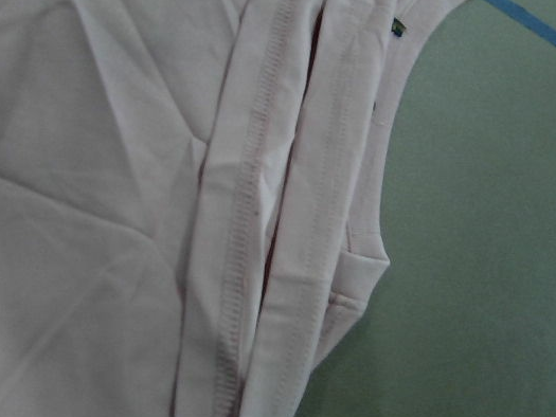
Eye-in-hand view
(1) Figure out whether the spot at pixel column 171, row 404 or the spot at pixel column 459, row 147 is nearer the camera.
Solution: The spot at pixel column 171, row 404
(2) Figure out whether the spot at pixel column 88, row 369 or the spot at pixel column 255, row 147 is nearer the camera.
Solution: The spot at pixel column 88, row 369
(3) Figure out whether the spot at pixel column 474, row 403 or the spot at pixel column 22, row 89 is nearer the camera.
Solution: The spot at pixel column 22, row 89
